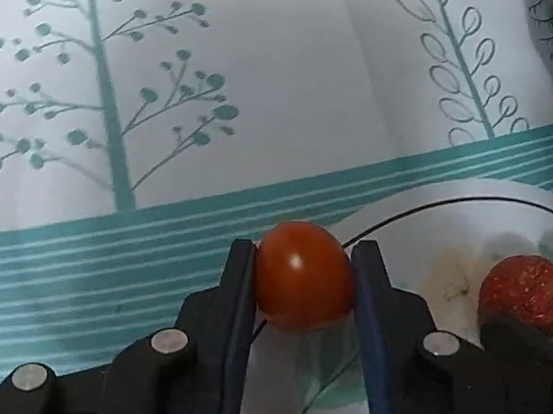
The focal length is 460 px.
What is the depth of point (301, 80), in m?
0.15
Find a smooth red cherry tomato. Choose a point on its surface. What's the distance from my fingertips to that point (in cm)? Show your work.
Where the fingertips would meet: pixel (295, 259), depth ≈ 13.1 cm
Smooth red cherry tomato: pixel (300, 272), depth ≈ 10.6 cm
Ahead = object depth - fingertip depth = 10.6 - 13.1 = -2.5 cm
Right of the fingertips ≈ 0.1 cm
Down from the fingertips ≈ -0.3 cm
Total distance = sqrt(ahead^2 + right^2 + down^2) = sqrt((-2.5)^2 + 0.1^2 + (-0.3)^2) = 2.5 cm
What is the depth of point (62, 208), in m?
0.12
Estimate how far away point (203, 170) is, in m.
0.14
